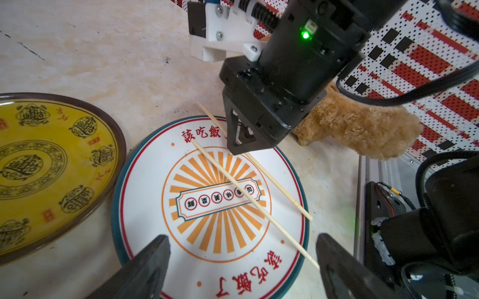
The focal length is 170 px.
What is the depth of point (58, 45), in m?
0.238
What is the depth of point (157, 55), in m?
0.302
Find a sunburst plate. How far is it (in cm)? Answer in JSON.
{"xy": [145, 207], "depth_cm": 15.4}
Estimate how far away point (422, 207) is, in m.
0.199
